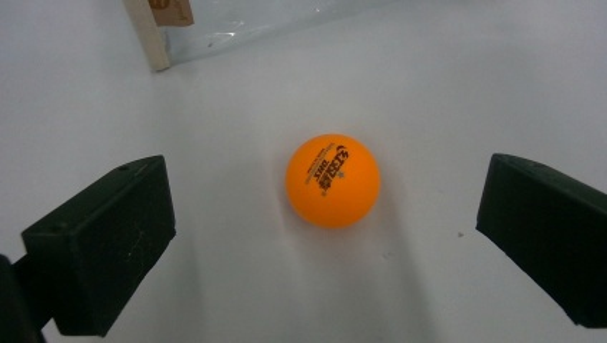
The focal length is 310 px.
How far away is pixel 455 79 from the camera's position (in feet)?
0.554

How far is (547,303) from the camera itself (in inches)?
5.38

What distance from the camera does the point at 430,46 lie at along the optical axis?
0.575 ft

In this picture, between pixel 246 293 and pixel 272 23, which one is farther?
pixel 272 23

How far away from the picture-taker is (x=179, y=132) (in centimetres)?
16.4

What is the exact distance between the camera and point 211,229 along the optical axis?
14.9cm

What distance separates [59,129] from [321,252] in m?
0.153

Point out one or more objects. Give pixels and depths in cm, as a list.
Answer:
- bag (226, 26): 18.2 cm
- ball (331, 179): 11.5 cm

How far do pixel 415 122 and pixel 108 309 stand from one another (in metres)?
0.151

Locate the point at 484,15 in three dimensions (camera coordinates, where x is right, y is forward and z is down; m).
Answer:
(0.106, 0.180, -0.091)

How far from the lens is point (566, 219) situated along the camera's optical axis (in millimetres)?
65

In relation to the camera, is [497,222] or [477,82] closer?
[497,222]

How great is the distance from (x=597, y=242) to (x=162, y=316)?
0.153 meters

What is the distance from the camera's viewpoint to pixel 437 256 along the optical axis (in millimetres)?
143

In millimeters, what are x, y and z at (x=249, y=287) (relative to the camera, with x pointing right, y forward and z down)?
(-24, 141, 53)

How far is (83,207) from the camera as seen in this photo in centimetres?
6.1

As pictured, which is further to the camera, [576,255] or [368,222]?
[368,222]
